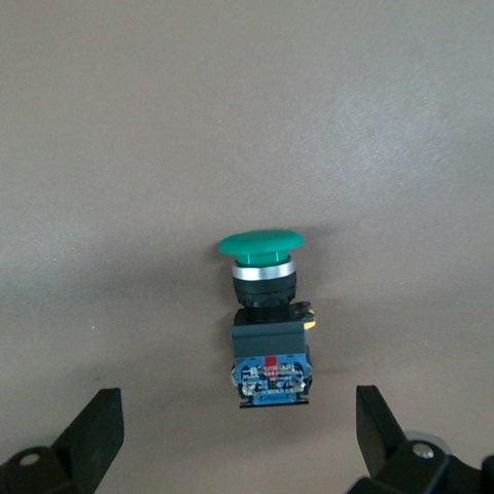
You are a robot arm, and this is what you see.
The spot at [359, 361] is 0.000 m above the work surface.
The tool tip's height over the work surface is 0.043 m.
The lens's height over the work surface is 0.200 m.
